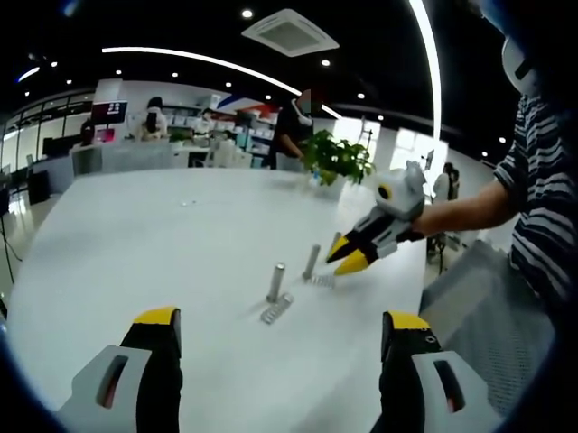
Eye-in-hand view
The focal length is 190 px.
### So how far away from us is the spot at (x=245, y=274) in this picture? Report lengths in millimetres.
275

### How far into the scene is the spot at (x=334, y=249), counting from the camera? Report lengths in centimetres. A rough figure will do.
29

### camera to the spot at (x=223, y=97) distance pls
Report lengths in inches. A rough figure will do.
164

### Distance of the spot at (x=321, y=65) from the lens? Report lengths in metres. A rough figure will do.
2.87

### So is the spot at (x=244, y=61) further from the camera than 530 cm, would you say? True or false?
False

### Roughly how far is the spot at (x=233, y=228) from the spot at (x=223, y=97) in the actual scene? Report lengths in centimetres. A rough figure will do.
531

